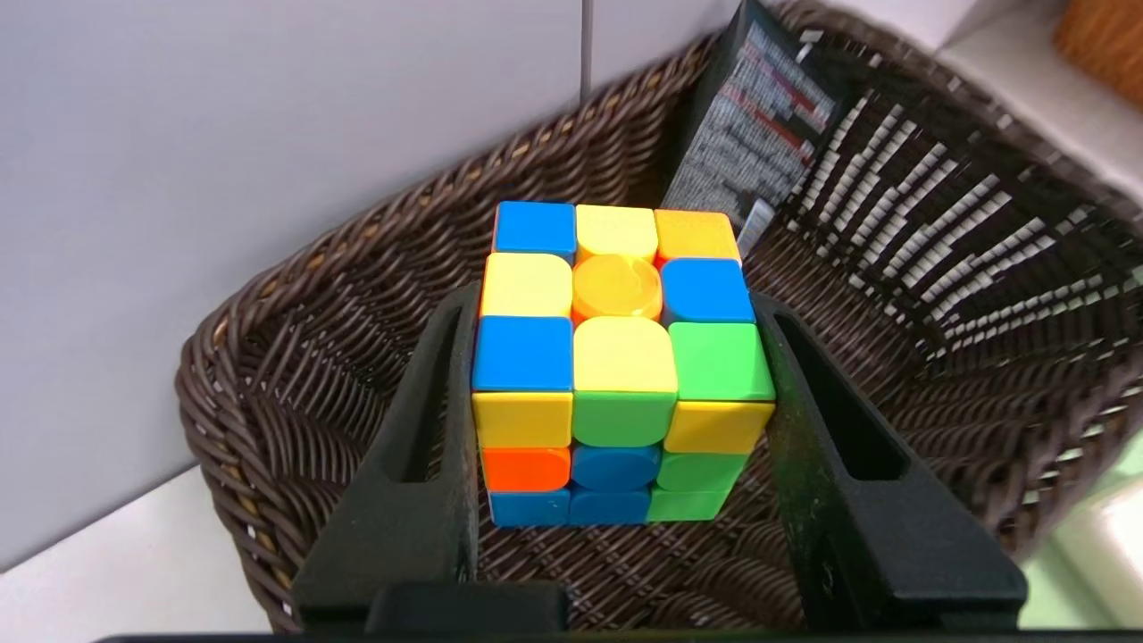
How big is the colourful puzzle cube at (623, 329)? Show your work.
True span ~ 8.1 cm
Opposite edges: (623, 207), (623, 523)
Span in the image = 523 - 207 = 316 px
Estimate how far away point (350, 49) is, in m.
0.157
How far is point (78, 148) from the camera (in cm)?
13.6
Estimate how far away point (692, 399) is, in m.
0.112
